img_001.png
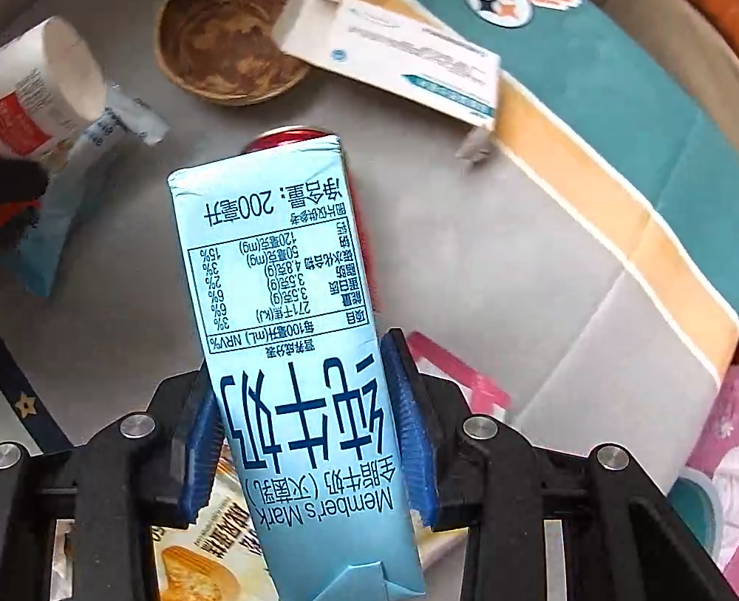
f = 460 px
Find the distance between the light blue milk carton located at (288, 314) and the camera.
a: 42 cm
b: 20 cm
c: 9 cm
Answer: c
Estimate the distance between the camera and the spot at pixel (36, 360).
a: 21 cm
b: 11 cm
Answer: a
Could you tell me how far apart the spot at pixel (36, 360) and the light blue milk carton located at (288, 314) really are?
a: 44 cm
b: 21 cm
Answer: b
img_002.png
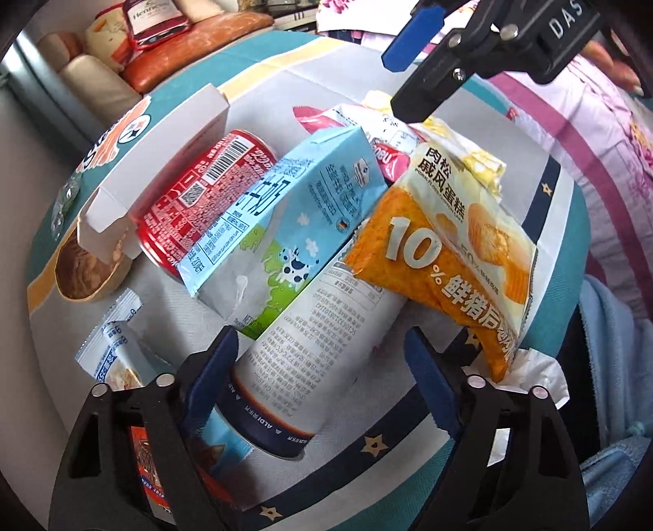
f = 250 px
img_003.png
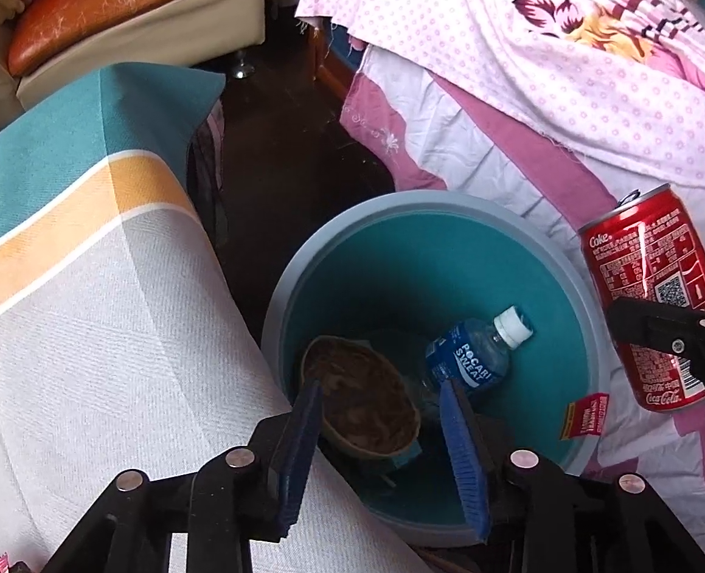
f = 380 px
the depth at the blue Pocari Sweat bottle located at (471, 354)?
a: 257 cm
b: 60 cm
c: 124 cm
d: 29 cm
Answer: d
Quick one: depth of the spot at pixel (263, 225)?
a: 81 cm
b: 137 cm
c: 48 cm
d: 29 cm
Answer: a
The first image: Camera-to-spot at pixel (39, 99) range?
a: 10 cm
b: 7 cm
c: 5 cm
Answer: a
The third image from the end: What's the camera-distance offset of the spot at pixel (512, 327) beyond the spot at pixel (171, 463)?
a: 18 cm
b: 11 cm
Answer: a
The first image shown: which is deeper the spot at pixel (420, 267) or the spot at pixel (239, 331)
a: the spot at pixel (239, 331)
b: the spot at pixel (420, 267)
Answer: b
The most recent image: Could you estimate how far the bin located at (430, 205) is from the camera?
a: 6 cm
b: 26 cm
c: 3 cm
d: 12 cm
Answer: b
